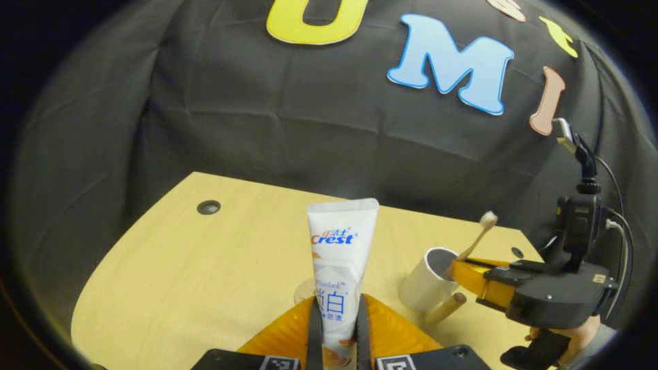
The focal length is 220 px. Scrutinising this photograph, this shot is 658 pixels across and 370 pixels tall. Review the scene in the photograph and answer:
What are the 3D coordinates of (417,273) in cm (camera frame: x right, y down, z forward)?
(13.6, 15.1, 29.2)

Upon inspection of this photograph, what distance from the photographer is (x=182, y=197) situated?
490 mm

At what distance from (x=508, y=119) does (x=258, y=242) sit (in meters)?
0.783

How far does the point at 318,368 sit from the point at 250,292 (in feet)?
0.964

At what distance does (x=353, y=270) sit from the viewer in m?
0.103

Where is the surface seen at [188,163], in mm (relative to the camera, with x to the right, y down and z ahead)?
(-544, -109, 728)

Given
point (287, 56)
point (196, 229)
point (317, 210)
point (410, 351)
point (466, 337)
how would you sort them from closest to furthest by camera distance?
1. point (410, 351)
2. point (317, 210)
3. point (466, 337)
4. point (196, 229)
5. point (287, 56)

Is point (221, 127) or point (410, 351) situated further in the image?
point (221, 127)

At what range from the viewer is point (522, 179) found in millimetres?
550

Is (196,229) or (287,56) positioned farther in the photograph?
(287,56)

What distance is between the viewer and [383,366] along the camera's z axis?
5.2 cm

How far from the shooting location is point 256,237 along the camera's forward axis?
424 mm

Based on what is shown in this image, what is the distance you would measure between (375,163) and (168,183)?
2.803 ft

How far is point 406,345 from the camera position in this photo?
0.069m

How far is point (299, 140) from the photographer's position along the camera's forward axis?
0.670 m

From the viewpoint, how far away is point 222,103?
2.052ft

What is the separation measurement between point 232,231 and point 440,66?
722 mm

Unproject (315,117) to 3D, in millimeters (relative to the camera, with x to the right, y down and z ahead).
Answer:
(-41, -232, 633)

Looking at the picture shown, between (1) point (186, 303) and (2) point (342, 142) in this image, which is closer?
(1) point (186, 303)

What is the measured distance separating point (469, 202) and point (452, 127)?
29.2 cm

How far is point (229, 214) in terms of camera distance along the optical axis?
47.0 centimetres

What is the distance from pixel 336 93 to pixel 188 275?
2.049 feet

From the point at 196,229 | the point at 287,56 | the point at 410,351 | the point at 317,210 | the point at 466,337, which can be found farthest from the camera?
the point at 287,56
